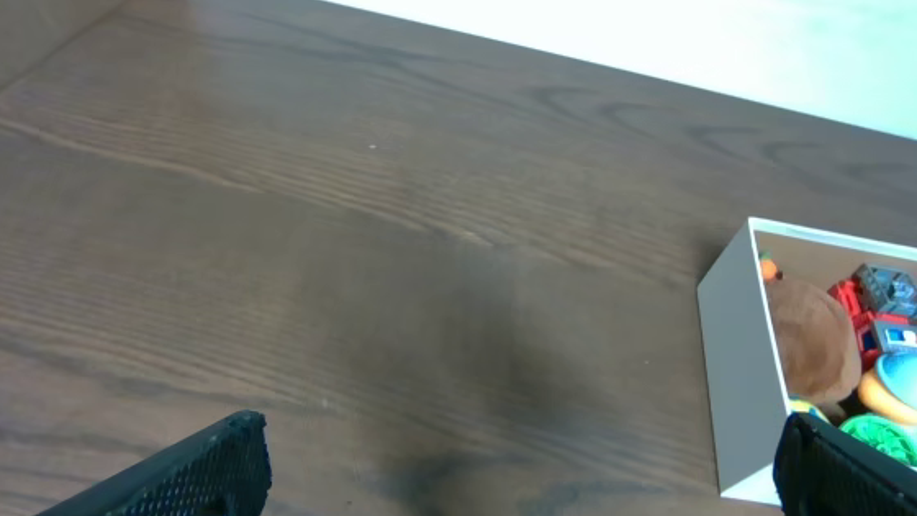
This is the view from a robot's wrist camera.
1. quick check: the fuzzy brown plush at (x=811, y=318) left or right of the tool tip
Right
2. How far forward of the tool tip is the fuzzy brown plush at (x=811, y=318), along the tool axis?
Approximately 0.252 meters
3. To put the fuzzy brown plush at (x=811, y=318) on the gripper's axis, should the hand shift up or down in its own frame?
Down
